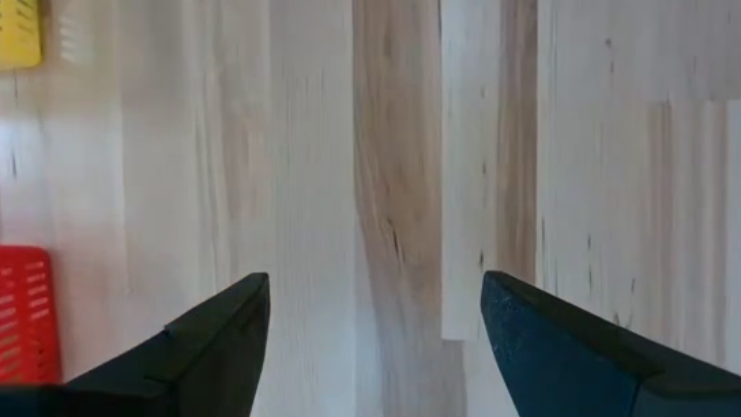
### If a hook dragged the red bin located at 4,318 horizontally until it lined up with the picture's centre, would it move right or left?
Right

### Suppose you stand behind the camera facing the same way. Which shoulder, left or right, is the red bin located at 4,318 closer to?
Left

